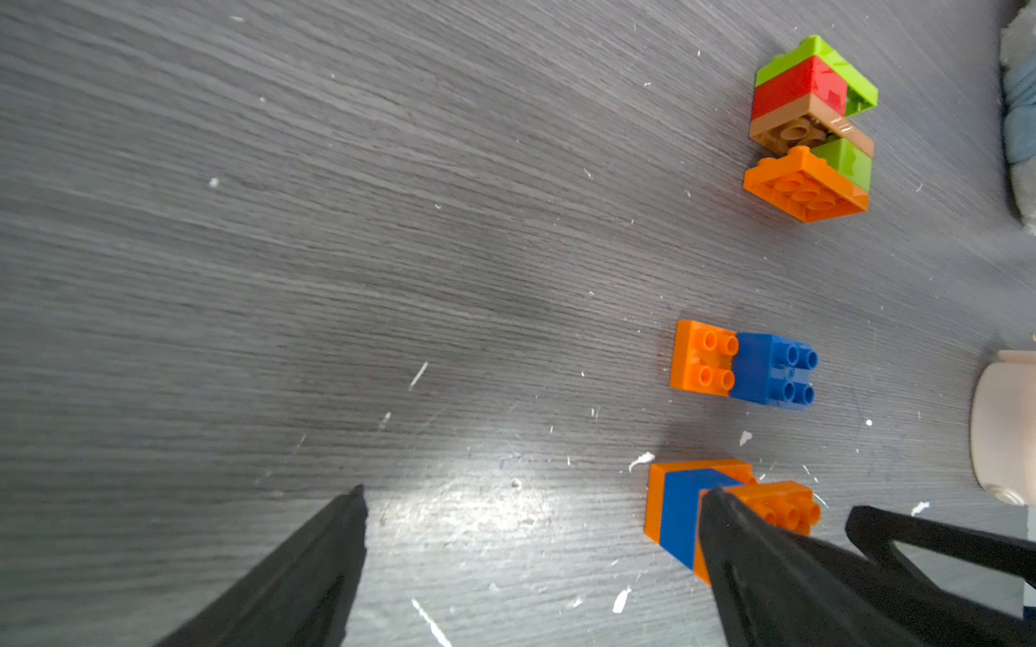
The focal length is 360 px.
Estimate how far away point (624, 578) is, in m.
0.168
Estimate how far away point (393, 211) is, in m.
0.126
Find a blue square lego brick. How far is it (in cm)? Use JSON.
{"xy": [775, 362], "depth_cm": 17.1}
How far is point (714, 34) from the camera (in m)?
0.196
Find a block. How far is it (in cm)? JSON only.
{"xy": [707, 344], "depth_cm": 17.7}
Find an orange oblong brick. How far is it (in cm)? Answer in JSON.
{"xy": [782, 502], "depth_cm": 15.4}
